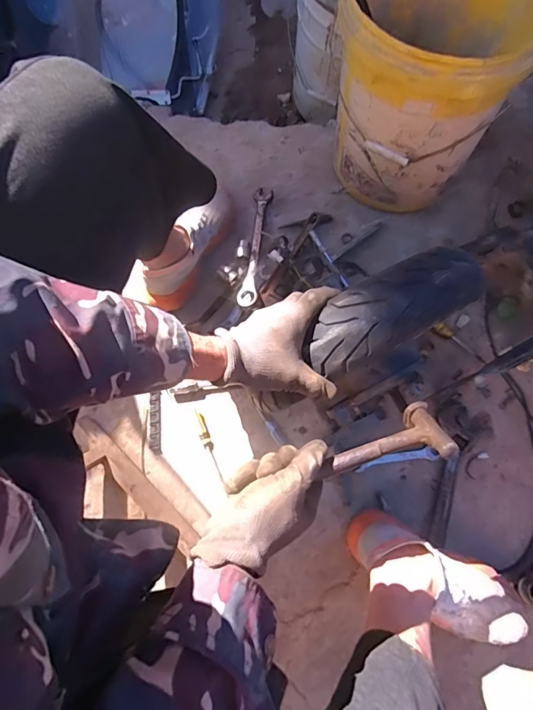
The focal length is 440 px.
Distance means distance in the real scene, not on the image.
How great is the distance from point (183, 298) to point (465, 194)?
24.27 inches

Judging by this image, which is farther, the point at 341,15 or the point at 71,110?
the point at 341,15

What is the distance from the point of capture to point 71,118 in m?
0.357

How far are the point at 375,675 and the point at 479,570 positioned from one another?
0.292 meters

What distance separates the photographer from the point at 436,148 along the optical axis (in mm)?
668

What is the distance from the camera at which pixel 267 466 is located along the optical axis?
41.9 cm

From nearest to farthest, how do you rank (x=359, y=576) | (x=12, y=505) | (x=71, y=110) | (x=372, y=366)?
(x=12, y=505) < (x=71, y=110) < (x=372, y=366) < (x=359, y=576)

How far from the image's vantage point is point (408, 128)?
0.637 metres

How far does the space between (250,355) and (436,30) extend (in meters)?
0.735

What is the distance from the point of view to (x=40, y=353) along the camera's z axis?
34.7 centimetres

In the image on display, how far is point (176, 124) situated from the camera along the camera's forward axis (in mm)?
947

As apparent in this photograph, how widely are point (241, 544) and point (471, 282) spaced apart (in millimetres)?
375

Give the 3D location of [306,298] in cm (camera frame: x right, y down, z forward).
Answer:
(4.4, -6.4, 47.7)

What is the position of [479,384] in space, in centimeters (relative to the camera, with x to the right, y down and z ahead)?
(36.2, 4.8, 72.6)

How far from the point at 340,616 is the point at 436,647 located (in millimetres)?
161

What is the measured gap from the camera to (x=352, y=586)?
734 millimetres

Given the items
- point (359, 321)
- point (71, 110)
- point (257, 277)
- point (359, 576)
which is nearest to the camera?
point (71, 110)

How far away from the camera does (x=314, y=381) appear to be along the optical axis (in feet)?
1.546

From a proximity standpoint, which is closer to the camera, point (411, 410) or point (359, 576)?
point (411, 410)

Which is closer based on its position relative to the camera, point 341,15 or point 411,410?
point 411,410

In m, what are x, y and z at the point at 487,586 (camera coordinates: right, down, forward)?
(0.321, 0.333, 0.643)

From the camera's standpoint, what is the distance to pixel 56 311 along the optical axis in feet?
1.130

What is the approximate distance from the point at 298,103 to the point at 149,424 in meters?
0.821
